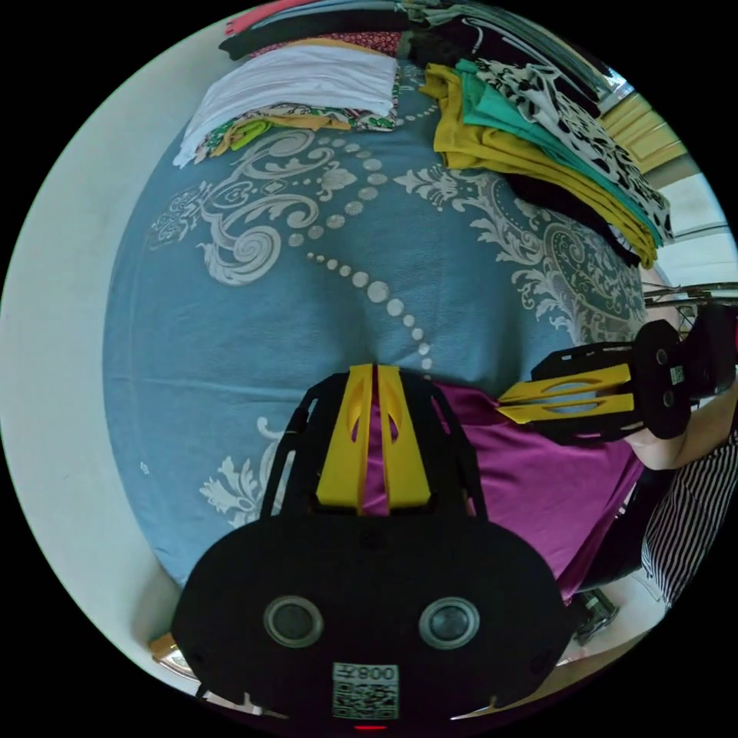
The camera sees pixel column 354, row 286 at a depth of 10.9 in.
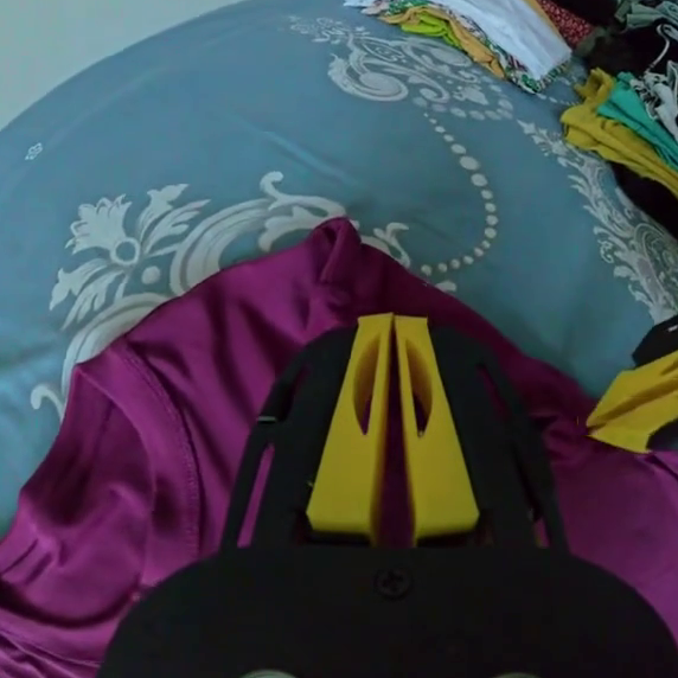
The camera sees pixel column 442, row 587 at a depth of 1.8 in.
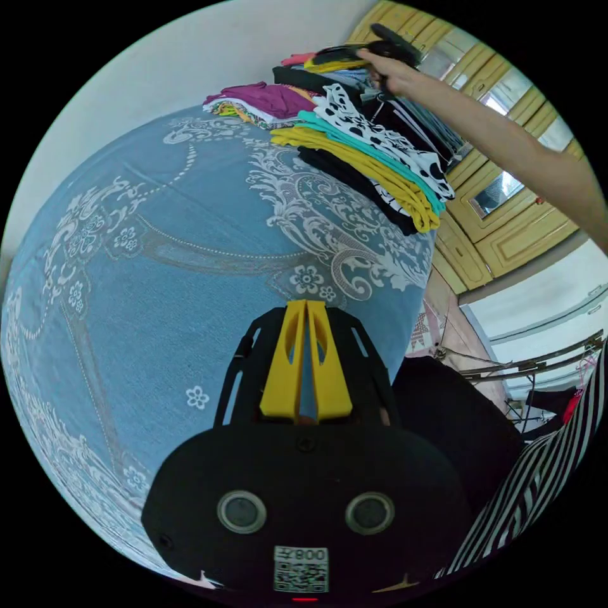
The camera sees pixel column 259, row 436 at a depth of 1.9 in.
